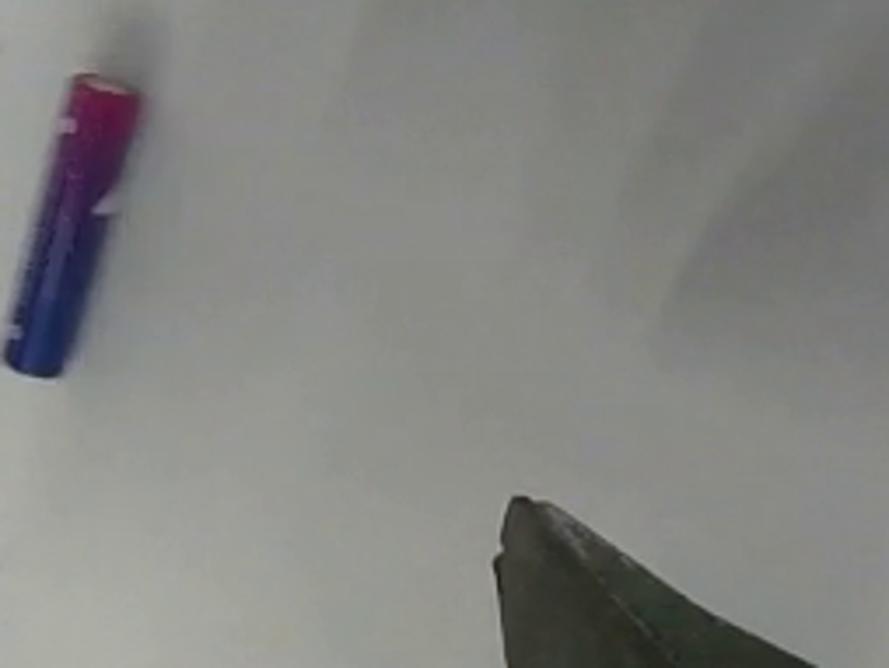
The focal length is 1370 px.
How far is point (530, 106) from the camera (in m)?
0.164
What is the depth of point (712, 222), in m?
0.156
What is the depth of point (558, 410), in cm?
16.9
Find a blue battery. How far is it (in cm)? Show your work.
Pixel: (103, 110)
Opposite edges: (34, 377), (110, 78)
Span in pixels = √((110 − 34)² + (377 − 78)²) = 309 px
Actual span ≈ 4.4 cm
Distance = focal length × actual span / span in pixels = 1370 × 4.4 / 309 = 19.5 cm
